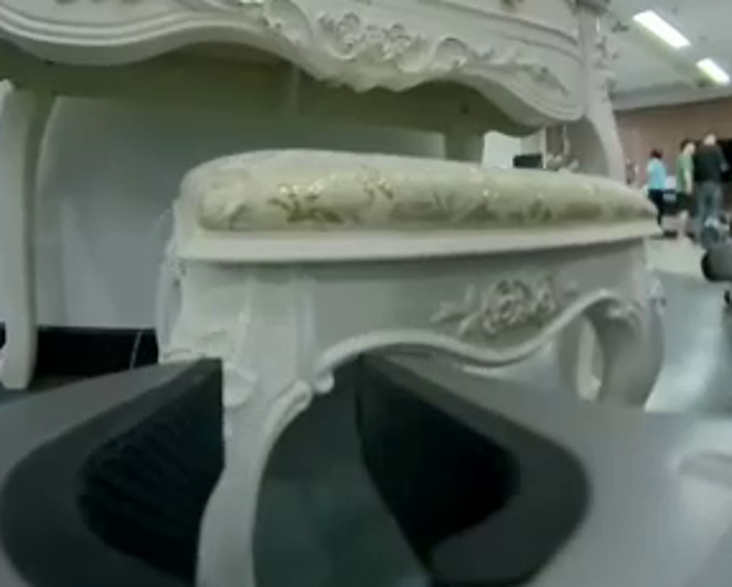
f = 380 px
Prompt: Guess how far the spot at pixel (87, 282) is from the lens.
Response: 0.610m

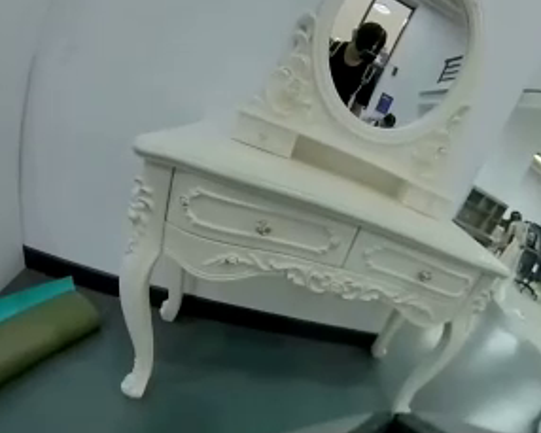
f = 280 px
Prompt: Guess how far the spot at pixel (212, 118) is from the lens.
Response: 0.932m

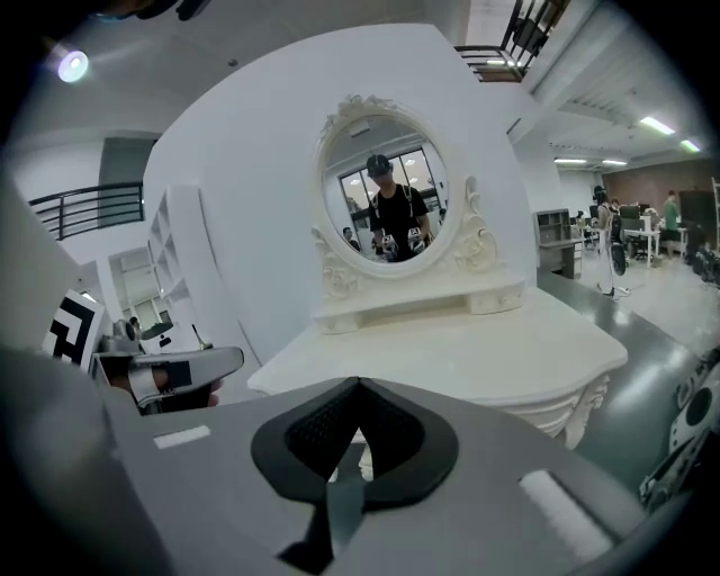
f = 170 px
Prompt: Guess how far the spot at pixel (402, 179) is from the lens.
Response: 0.548m

